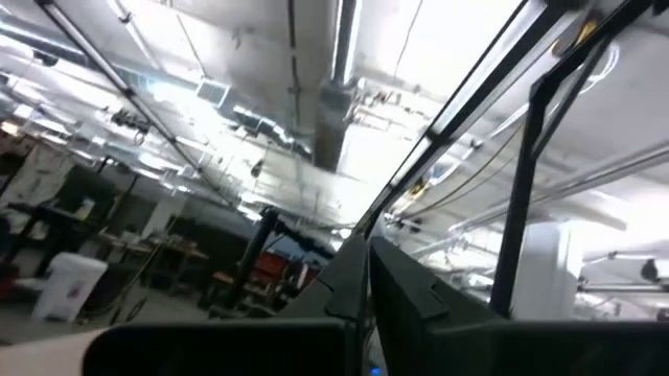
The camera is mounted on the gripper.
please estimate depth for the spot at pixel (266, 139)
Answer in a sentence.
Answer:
Measured from the camera, the spot at pixel (266, 139) is 3.86 m away.
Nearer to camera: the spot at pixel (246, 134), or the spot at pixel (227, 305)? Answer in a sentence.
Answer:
Depth-wise, of the spot at pixel (246, 134) and the spot at pixel (227, 305), the nearer is the spot at pixel (227, 305).
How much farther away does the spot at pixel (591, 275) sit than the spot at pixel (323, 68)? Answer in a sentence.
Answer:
The spot at pixel (591, 275) sits deeper in the scene than the spot at pixel (323, 68), by 1.51 m.
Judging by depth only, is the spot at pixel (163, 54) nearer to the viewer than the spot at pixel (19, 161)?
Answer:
Yes.
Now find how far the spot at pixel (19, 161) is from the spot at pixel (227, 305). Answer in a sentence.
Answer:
Going straight from the spot at pixel (227, 305) to the spot at pixel (19, 161) covers 4.90 m.
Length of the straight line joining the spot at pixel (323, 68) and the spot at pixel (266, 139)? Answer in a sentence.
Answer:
The direct distance between the spot at pixel (323, 68) and the spot at pixel (266, 139) works out to 1.44 m.
